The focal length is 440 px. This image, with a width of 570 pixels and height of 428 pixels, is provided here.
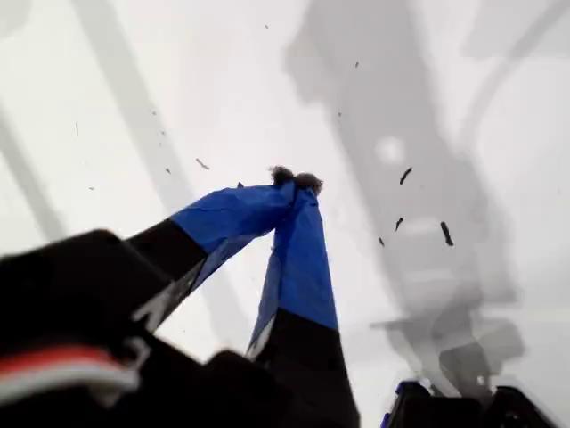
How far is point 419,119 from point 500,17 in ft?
0.175

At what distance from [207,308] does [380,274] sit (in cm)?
15.5

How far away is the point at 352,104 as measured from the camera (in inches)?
8.93

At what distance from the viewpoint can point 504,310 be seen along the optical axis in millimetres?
247

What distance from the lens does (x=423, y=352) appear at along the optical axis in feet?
0.945

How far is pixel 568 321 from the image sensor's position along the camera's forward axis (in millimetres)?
230

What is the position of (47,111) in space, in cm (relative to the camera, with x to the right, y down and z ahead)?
(-17.2, -7.5, 32.3)

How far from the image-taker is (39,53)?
0.977ft

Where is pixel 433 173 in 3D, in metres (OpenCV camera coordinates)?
(0.078, -0.021, 0.226)

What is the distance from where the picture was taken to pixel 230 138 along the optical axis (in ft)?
0.883

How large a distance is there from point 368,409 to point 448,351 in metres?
0.094

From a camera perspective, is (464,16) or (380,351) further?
(380,351)

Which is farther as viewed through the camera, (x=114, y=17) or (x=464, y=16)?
(x=114, y=17)

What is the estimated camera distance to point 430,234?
0.244m

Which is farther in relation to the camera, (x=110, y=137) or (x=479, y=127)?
(x=110, y=137)

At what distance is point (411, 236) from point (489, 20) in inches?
4.52

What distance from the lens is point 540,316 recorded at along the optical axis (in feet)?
0.778

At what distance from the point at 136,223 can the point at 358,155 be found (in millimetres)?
193

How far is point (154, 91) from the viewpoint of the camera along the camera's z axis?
0.274 meters

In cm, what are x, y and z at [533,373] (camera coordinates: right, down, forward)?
(14.6, 9.3, 25.7)

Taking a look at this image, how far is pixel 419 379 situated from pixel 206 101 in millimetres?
231
